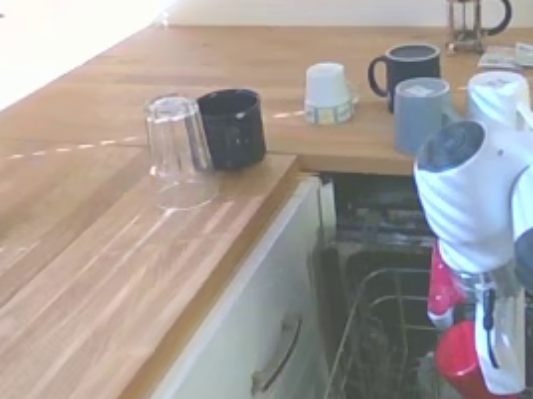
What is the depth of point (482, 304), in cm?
77.8
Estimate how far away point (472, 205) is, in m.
0.721
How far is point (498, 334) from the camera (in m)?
0.766
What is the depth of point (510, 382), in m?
0.773
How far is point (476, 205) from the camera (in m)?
0.722
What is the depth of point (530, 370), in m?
0.898
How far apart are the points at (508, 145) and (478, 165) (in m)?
0.038
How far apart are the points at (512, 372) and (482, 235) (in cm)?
14.4
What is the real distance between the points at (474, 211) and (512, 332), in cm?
16.3
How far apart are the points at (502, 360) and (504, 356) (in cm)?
0.5
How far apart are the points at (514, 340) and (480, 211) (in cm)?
16.4
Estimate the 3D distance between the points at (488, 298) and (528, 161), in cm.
15.3
